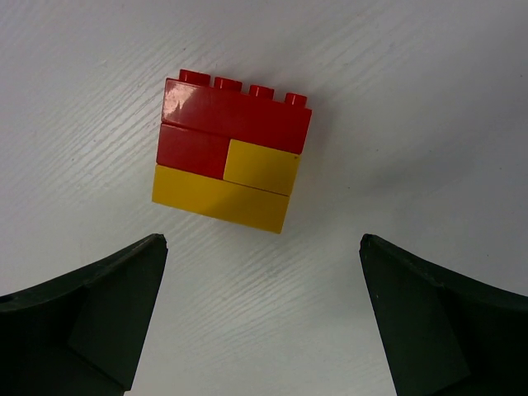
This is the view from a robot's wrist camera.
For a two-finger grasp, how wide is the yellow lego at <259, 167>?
roughly 1.8 cm

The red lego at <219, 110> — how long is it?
roughly 6.2 cm

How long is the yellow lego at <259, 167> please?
roughly 3.0 cm

